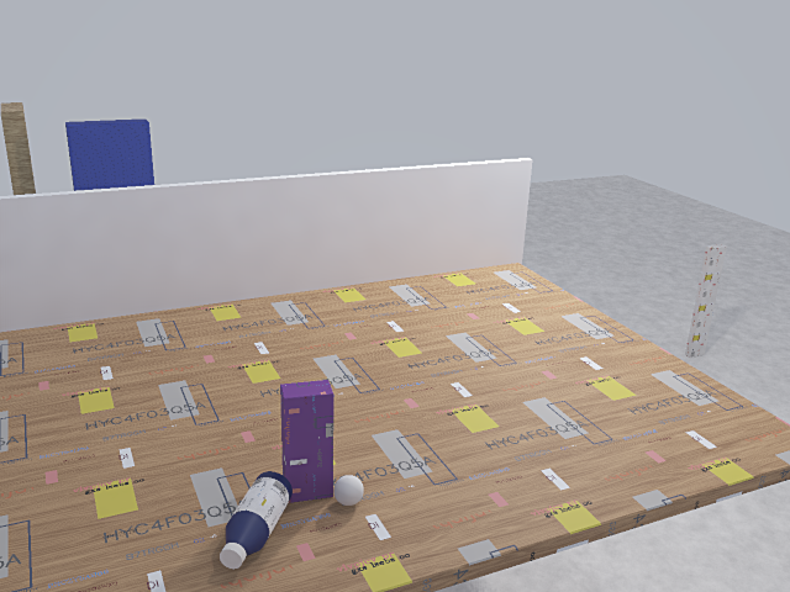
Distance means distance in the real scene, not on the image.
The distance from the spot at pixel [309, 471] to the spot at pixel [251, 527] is 0.137 metres.
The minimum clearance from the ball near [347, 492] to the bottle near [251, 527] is 0.059 metres.
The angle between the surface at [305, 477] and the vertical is 0 deg.
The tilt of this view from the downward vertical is 67 deg.
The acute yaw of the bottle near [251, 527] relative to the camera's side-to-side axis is 78 deg.
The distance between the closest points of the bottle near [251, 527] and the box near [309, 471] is 0.006 metres.
